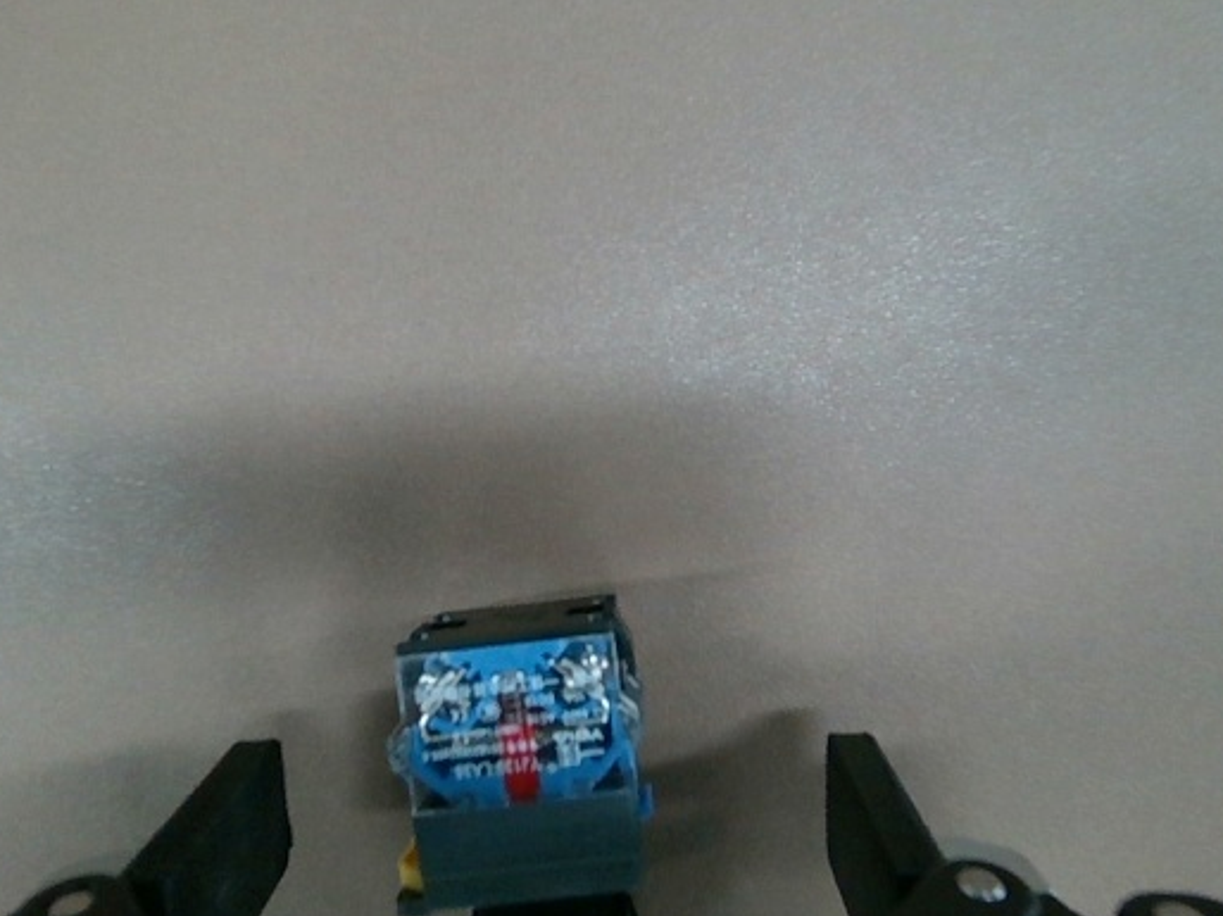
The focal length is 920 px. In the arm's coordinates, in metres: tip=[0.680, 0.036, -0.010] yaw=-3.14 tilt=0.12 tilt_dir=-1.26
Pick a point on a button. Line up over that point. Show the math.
Button: at (519, 757)
Where the gripper would land: (556, 752)
Gap right in the image ≈ -0.002 m
Gap up in the image ≈ 0.010 m
Image right, in the arm's axes = (cos(yaw), sin(yaw)) = (cos(-3.14), sin(-3.14)) = (-1.000, -0.002)
Image up, in the arm's axes = (-sin(yaw), cos(yaw)) = (0.002, -1.000)
Move = gap right * image right + gap up * image up = -0.002 * (-1.000, -0.002) + 0.010 * (0.002, -1.000) = (0.002, -0.010) m
Goal = tip + move = (0.680, 0.036) + (0.002, -0.010) = (0.682, 0.026) m
Length of the move = sqrt(0.002^2 + (-0.010)^2) = 0.010 m
Already lined up (within 0.02 m)? 0.010 < 0.02, so yes
